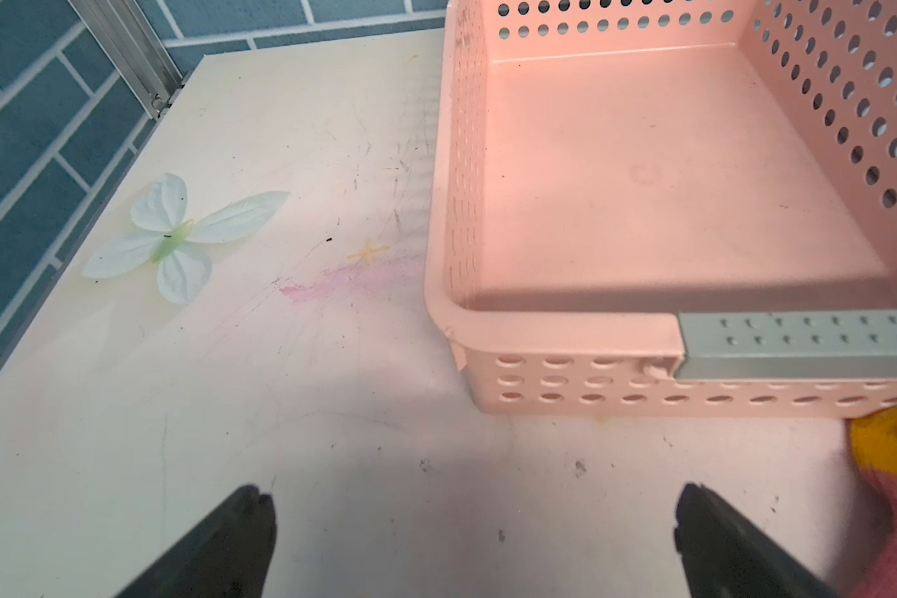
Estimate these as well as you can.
Determine how far the end effector tips are from the pink basket at (753, 147). A rough figure will do. Reply in plain English.
My estimate: 0.25 m.
